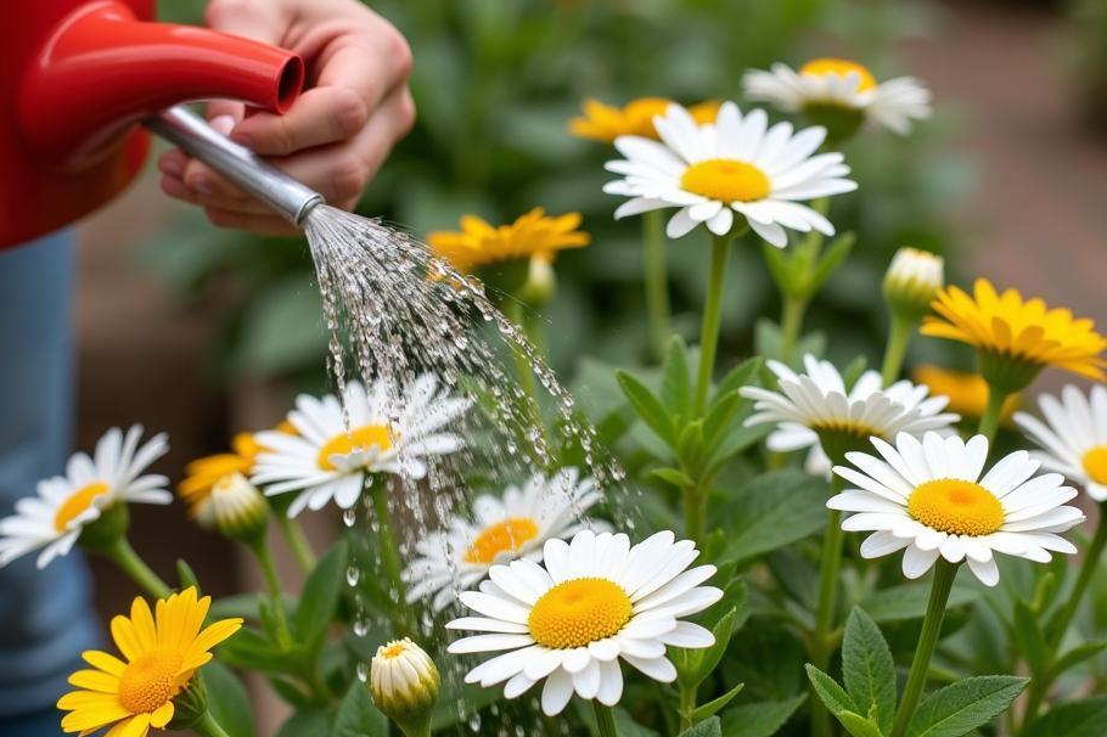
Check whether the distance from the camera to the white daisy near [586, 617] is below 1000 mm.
yes
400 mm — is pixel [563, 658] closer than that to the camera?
no
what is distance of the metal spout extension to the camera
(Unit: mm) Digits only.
974
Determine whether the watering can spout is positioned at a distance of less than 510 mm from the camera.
no
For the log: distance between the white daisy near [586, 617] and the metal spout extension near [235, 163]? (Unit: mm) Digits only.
241
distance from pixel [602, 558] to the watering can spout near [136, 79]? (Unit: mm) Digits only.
258
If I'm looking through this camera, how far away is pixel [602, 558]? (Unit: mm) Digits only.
858
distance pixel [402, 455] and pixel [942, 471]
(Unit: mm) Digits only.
199
